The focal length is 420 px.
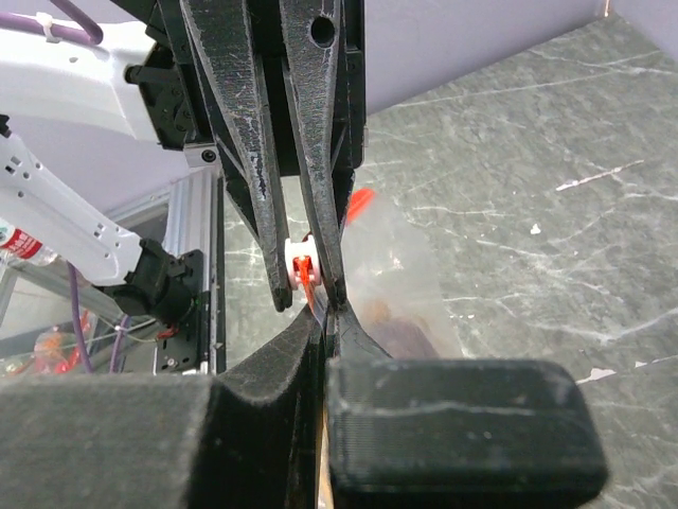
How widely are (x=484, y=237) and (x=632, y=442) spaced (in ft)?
0.850

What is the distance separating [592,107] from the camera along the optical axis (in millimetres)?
569

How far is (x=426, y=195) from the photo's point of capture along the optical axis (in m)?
0.590

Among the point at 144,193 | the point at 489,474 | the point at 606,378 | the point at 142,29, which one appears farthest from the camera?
the point at 144,193

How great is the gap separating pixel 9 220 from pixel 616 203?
2.159 feet

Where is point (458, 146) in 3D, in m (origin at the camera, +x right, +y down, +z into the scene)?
(0.165, -0.155, 0.616)

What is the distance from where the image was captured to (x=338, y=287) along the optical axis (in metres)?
0.131

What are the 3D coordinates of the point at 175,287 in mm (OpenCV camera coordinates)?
(-244, 52, 590)

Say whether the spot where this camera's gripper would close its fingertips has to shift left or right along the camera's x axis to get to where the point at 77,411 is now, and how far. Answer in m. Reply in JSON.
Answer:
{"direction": "left", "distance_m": 0.018}

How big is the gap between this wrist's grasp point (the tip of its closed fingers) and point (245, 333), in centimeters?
46.0

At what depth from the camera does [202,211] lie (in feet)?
2.422

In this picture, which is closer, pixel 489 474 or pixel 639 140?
pixel 489 474

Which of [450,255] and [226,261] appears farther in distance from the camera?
[226,261]

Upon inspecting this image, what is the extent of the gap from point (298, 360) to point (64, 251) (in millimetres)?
470

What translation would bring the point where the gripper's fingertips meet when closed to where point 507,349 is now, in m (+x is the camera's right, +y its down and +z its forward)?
(0.177, 0.089, 0.298)

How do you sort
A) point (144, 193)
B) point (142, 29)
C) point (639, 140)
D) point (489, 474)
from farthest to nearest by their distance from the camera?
point (144, 193), point (639, 140), point (142, 29), point (489, 474)

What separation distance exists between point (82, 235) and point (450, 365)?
19.89 inches

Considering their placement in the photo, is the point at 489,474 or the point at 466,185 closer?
the point at 489,474

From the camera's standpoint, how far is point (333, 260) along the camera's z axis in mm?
127

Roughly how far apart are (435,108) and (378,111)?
10.1cm

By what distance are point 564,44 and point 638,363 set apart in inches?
19.91

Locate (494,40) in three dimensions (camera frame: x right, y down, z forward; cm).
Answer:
(24.6, -35.1, 68.9)

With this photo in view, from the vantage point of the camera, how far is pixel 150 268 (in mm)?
536

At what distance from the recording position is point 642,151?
1.679 ft

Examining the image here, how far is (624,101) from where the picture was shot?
557 millimetres

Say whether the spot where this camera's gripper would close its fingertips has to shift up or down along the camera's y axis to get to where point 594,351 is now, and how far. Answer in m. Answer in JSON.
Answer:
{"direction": "down", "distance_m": 0.084}

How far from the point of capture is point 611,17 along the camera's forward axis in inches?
25.37
